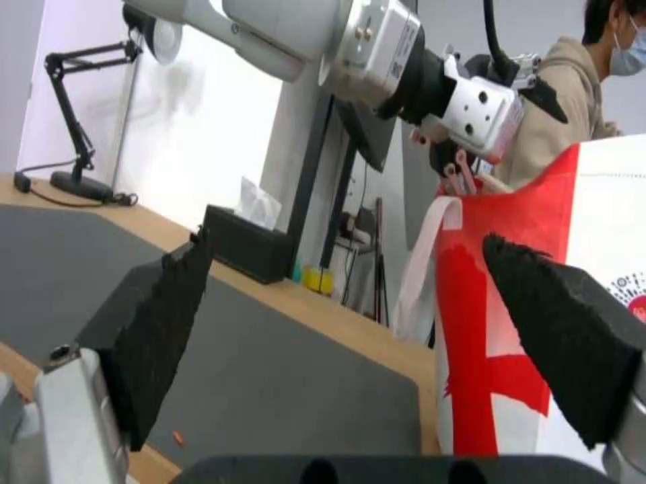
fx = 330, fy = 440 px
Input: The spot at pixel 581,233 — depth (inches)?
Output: 8.1 in
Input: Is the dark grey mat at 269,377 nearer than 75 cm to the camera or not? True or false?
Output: true
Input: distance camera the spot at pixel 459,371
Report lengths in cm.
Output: 27.1 cm
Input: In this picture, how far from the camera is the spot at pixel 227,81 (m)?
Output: 1.020 m
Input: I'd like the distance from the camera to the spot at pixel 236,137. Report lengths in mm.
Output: 1010 mm
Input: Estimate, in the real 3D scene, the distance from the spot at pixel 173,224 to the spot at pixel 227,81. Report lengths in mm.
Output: 379 mm
